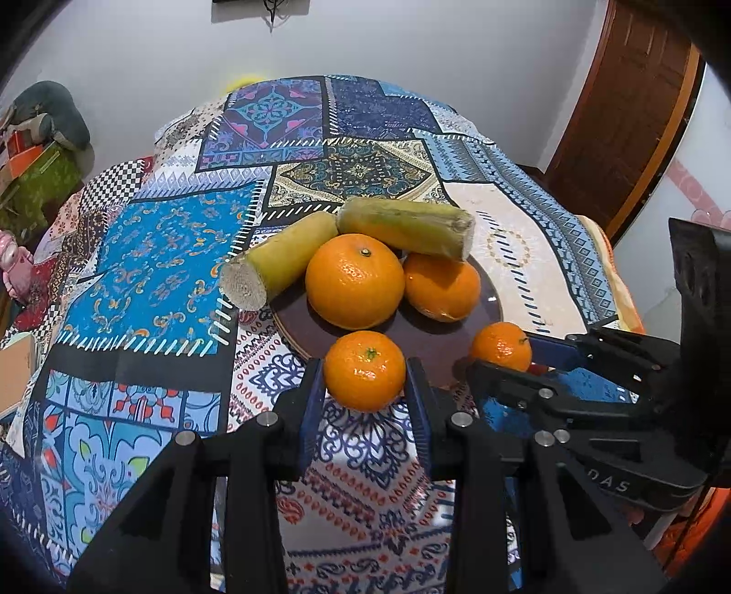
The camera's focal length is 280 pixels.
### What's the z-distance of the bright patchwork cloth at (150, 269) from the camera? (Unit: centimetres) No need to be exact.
Looks like 21 centimetres.

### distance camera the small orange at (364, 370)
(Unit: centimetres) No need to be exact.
10 centimetres, roughly.

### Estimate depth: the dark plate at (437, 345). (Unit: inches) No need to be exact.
It's 8 inches away.

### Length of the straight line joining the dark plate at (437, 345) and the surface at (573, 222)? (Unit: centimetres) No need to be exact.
About 29 centimetres.

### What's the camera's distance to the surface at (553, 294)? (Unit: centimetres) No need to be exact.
Looks like 26 centimetres.

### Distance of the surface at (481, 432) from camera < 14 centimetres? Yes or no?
yes

